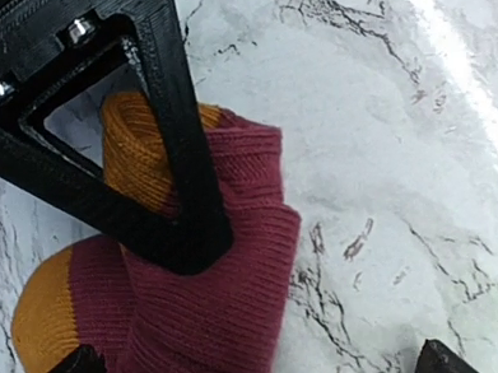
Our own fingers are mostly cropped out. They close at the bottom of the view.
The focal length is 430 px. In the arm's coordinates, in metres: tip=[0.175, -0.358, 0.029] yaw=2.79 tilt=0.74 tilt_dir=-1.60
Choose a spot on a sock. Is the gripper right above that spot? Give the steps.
Sock: pixel (194, 362)
Going straight down, the gripper lands at: (268, 363)
Error right in the picture ≈ -0.016 m
Error up in the picture ≈ 0.001 m
Picture right, in the arm's axes = (cos(yaw), sin(yaw)) = (cos(2.79), sin(2.79)) = (-0.939, 0.344)
Picture up, in the arm's axes = (-sin(yaw), cos(yaw)) = (-0.344, -0.939)
Move = error right * picture right + error up * picture up = -0.016 * (-0.939, 0.344) + 0.001 * (-0.344, -0.939) = (0.015, -0.006) m
Goal = tip + move = (0.175, -0.358) + (0.015, -0.006) = (0.190, -0.364) m
Length of the move = sqrt(0.015^2 + (-0.006)^2) = 0.016 m
Lined up (within 0.02 m)? 0.016 < 0.02, so yes
